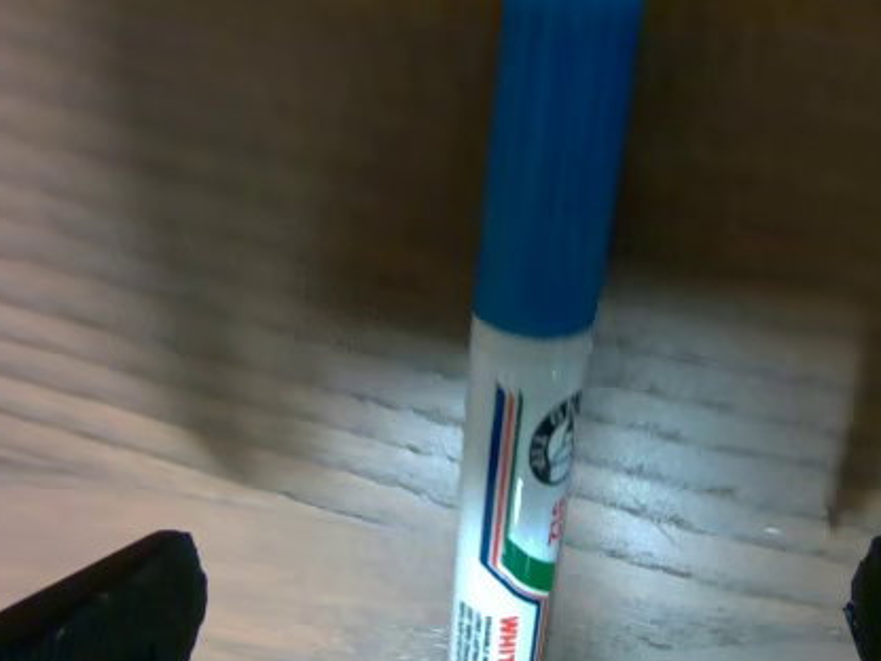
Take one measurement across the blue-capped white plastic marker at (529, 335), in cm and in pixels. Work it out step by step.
Actual size ≈ 1.4 cm
Opposite edges: (472, 331), (590, 341)
Size in the image = √((590 − 472)² + (341 − 331)²) = 118 px
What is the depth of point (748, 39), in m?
0.079
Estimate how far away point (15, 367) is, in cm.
10.5
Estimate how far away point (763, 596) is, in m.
0.113
